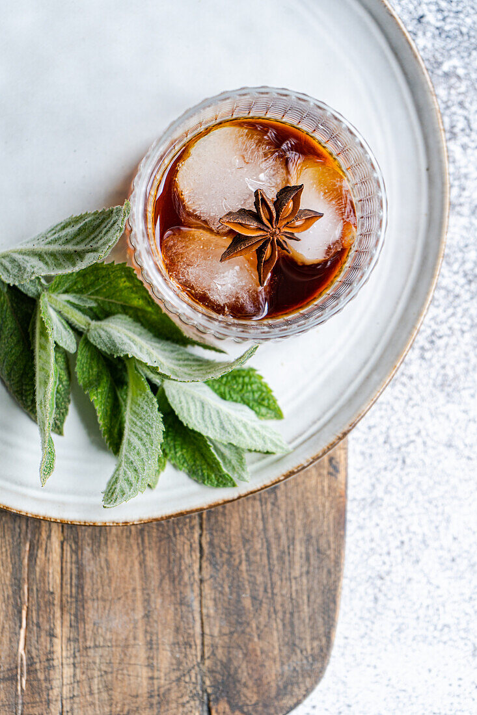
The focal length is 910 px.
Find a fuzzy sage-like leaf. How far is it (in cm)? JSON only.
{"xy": [45, 387], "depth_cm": 28.8}
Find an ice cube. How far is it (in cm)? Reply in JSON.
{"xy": [227, 173], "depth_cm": 30.9}
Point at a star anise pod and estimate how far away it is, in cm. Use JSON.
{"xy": [268, 227], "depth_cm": 31.4}
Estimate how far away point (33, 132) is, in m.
0.320
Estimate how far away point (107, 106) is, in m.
0.322
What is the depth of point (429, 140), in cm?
33.2
